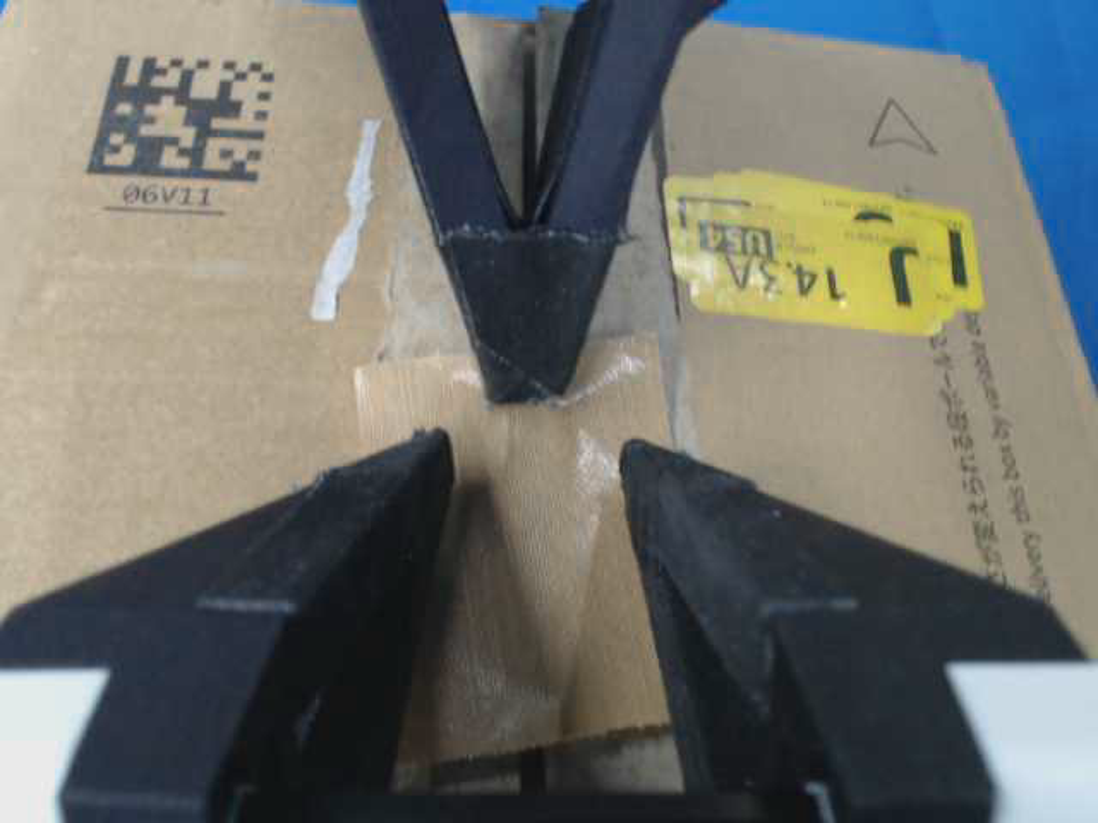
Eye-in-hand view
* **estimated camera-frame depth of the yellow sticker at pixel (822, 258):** 20.6 cm
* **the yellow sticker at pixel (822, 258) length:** 6.0 cm
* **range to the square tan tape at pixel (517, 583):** 16.0 cm
